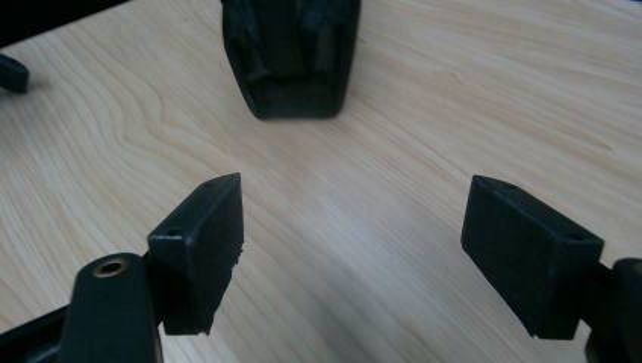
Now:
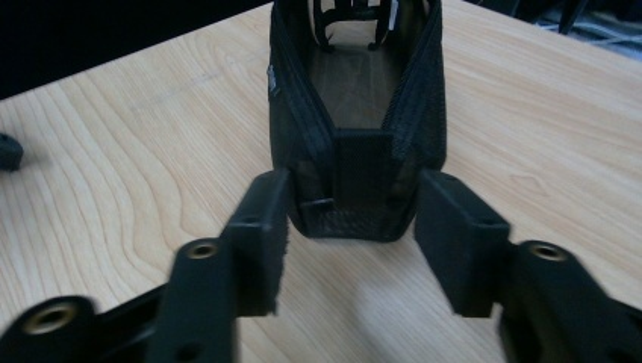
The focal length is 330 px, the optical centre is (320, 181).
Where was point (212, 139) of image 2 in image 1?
[187, 63]
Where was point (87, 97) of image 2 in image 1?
[78, 41]
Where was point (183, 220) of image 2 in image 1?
[164, 117]
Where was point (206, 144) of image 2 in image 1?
[182, 66]
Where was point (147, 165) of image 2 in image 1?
[133, 84]
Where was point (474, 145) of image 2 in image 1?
[406, 53]
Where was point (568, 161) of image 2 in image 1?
[483, 59]
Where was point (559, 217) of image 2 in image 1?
[468, 96]
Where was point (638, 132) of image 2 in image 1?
[546, 36]
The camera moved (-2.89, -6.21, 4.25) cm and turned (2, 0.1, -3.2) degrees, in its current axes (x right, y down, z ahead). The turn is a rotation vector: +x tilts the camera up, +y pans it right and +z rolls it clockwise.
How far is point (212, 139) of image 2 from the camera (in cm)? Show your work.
In image 1: (187, 63)
Lens distortion: small
Corrected for the turn = (187, 63) rotated by (-2, -0.1, 3.2) degrees = (194, 69)
Shift in y = 69 − 139 = -70 px
Pixels from centre = 69 − 181 = -112 px
Depth = (focal length × move down − pixels from centre × move ahead) ÷ shift = (330 × (-6.21) − (-112) × 4.25) ÷ (-70) = (-2049.3 − (-476)) ÷ (-70) = -1573.3 ÷ (-70) = 22.5 cm
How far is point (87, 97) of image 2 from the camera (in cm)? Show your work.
In image 1: (78, 41)
Lens distortion: small
Corrected for the turn = (78, 41) rotated by (-2, -0.1, 3.2) degrees = (88, 41)
Shift in y = 41 − 97 = -56 px
Pixels from centre = 41 − 181 = -140 px
Depth = (focal length × move down − pixels from centre × move ahead) ÷ shift = (330 × (-6.21) − (-140) × 4.25) ÷ (-56) = (-2049.3 − (-595)) ÷ (-56) = -1454.3 ÷ (-56) = 26.0 cm
